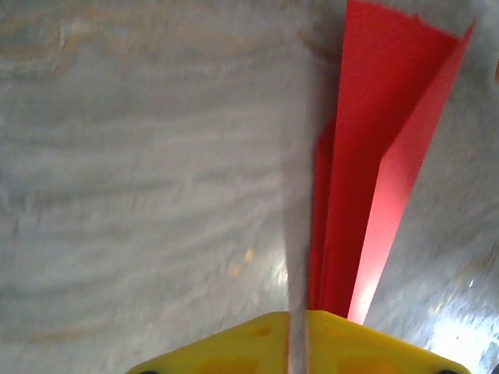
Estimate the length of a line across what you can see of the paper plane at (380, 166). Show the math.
True span ≈ 4.6 cm
Endpoints: (318, 149), (417, 176)
Apparent span = √((417 - 318)² + (176 - 149)²) = 103 px
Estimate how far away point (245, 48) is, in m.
0.139
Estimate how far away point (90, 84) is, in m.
0.111
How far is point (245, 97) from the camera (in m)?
0.140
